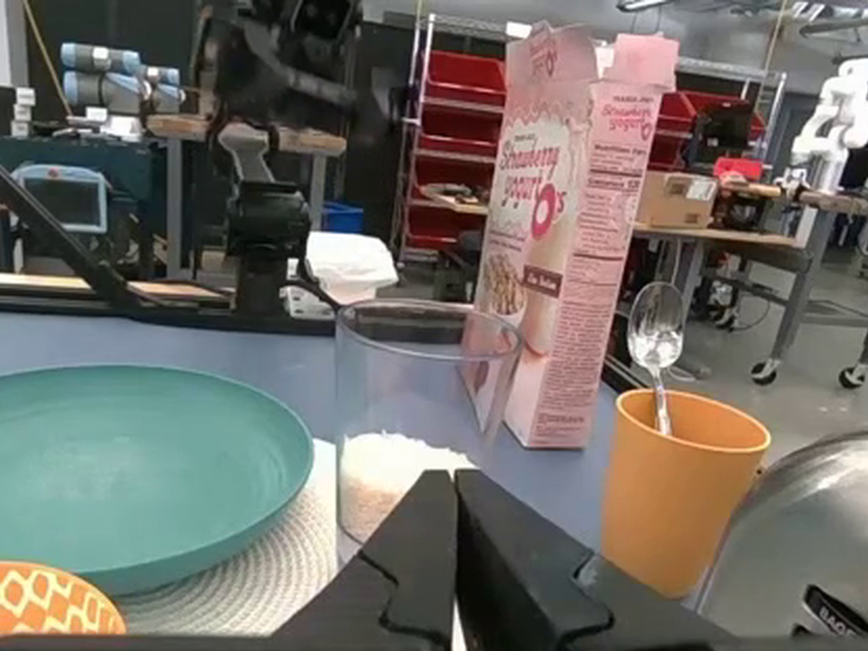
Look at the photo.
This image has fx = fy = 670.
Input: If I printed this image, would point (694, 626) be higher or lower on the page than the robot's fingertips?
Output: Lower.
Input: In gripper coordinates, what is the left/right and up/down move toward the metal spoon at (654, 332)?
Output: Right: 5.8 inches, down: 2.1 inches.
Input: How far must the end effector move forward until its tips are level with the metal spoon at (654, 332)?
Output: 10.8 inches.
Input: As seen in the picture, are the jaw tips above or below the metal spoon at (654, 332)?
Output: Below.
